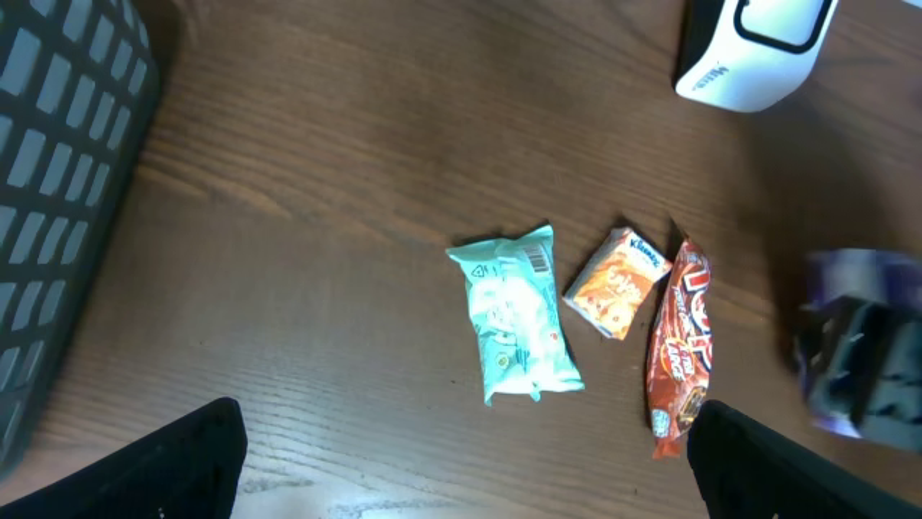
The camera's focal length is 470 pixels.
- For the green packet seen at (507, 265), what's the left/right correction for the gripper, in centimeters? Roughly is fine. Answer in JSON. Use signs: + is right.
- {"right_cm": 3}
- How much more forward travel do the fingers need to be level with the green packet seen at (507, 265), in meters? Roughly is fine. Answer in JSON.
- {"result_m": 0.23}
